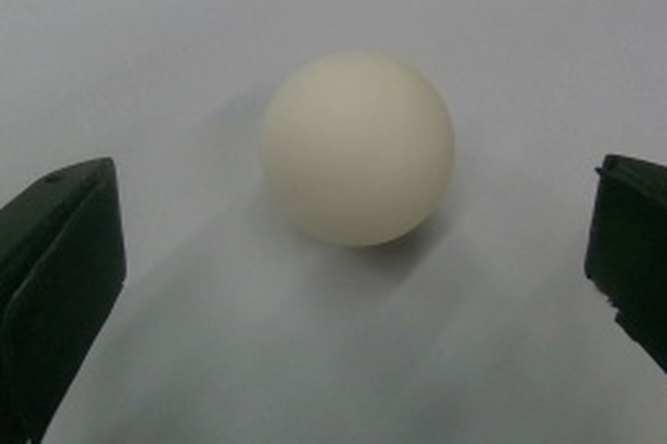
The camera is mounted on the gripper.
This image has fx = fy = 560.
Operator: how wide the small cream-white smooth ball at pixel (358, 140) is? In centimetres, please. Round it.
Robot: 4
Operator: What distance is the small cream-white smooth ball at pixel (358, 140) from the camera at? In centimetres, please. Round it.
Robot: 10
